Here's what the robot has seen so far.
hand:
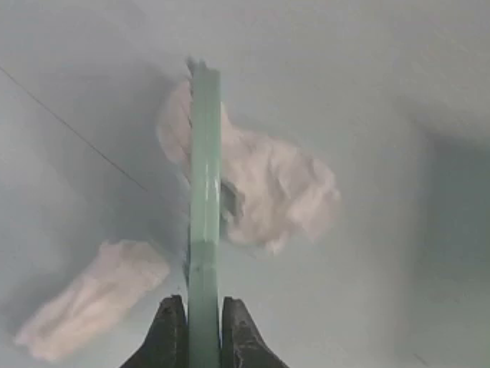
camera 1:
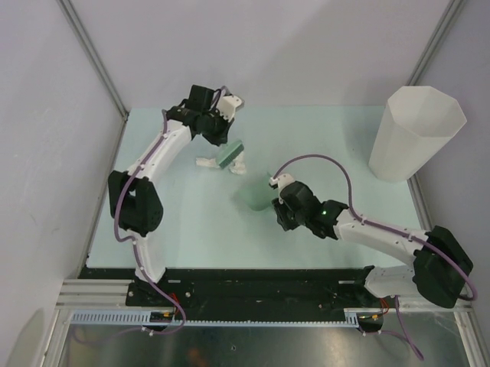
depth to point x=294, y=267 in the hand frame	32.0 centimeters.
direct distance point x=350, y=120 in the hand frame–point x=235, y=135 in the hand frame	6.4 centimeters.
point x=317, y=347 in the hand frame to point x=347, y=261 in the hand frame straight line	5.3 centimeters.
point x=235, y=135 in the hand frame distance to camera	30.9 centimeters.
